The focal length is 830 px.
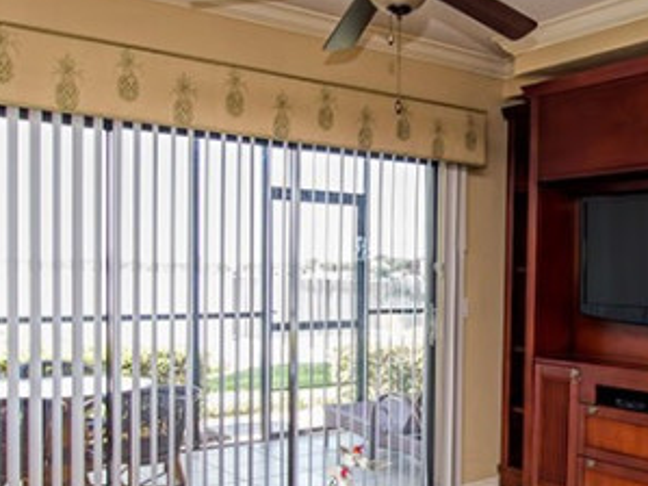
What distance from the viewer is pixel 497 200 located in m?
5.17

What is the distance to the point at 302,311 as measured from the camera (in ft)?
14.6

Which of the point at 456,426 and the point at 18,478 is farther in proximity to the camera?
the point at 456,426

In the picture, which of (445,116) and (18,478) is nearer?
(18,478)

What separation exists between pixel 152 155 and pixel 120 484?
1.52m

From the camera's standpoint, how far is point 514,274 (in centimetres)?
515

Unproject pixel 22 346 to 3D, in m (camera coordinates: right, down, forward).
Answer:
(-1.25, 0.46, 3.83)

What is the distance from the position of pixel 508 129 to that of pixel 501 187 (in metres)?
0.37

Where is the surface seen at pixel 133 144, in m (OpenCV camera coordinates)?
(-0.83, -0.43, 4.08)

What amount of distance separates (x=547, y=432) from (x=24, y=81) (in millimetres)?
2967

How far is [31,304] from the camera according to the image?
381 cm

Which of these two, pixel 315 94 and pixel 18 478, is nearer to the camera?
pixel 18 478

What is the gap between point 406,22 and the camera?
4549mm

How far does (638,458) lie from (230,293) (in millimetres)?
2157

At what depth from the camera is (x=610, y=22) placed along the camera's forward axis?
164 inches

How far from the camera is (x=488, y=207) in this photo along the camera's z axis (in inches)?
202

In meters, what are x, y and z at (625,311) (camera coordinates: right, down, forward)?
(1.54, 0.35, 4.05)

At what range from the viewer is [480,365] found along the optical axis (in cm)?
507

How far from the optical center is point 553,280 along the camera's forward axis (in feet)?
15.0

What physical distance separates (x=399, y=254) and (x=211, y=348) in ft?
4.03

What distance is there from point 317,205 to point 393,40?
1.01m
